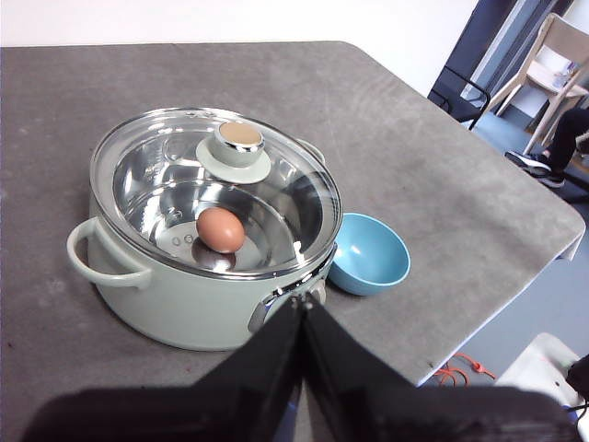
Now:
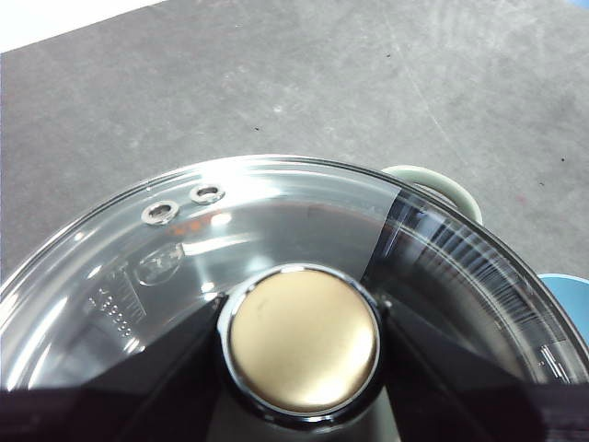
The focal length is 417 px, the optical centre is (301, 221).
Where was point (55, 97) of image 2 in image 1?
[105, 78]
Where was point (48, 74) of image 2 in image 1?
[101, 64]
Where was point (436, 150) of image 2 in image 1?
[333, 165]
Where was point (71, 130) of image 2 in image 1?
[113, 98]
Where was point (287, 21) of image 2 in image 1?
[262, 76]
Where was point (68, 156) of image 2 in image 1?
[110, 111]
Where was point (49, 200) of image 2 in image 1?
[96, 130]
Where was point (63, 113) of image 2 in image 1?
[110, 89]
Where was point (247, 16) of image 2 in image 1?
[237, 66]
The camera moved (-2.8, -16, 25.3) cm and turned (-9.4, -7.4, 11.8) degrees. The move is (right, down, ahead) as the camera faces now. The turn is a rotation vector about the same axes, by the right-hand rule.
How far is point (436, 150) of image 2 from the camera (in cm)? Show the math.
Match in image 1: (333, 165)
Lens distortion: small
With the camera's turn undone = (333, 165) rotated by (9.4, 7.4, -11.8) degrees = (370, 80)
Parallax in y = 80 - 150 = -70 px
Pixels from centre = 80 - 221 = -141 px
Depth = (focal length × move down - pixels from centre × move ahead) / parallax = (417 × (-16) - (-141) × 25.3) / (-70) = (-6672 - (-3567.3)) / (-70) = -3104.7 / (-70) = 44.4 cm
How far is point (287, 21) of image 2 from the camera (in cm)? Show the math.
Match in image 1: (262, 76)
Lens distortion: small
With the camera's turn undone = (262, 76) rotated by (9.4, 7.4, -11.8) degrees = (277, 2)
Parallax in y = 2 - 21 = -19 px
Pixels from centre = 2 - 221 = -219 px
Depth = (focal length × move down - pixels from centre × move ahead) / parallax = (417 × (-16) - (-219) × 25.3) / (-19) = (-6672 - (-5540.7)) / (-19) = -1131.3 / (-19) = 59.5 cm
